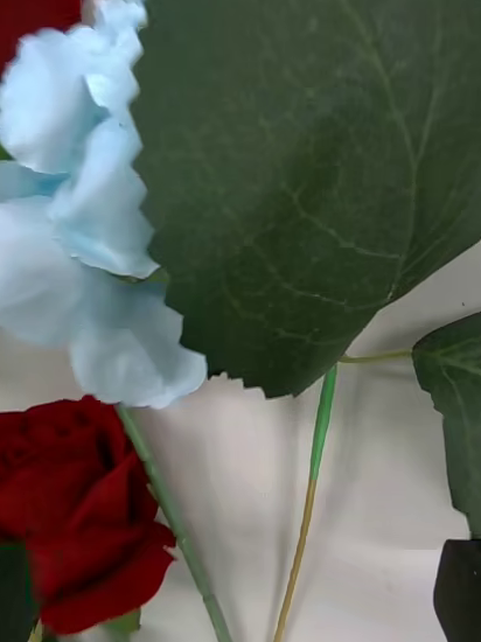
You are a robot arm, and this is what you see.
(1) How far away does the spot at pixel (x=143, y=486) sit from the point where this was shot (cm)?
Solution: 17.2
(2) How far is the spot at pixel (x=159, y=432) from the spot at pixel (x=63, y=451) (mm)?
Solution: 43
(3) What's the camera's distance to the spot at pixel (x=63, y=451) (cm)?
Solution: 15.2
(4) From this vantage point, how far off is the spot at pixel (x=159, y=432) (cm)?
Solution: 18.6
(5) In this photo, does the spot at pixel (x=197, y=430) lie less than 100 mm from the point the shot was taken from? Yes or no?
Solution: No.
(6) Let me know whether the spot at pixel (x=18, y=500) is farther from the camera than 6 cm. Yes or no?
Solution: Yes.
